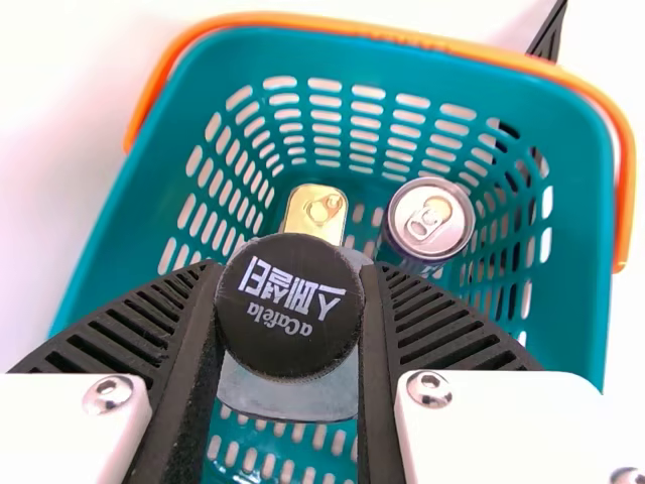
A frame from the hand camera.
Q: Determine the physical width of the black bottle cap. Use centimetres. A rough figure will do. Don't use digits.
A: four centimetres
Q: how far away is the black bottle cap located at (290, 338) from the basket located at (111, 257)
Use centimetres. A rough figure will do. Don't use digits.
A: fifteen centimetres
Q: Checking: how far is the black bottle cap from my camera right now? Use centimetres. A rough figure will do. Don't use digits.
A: ten centimetres
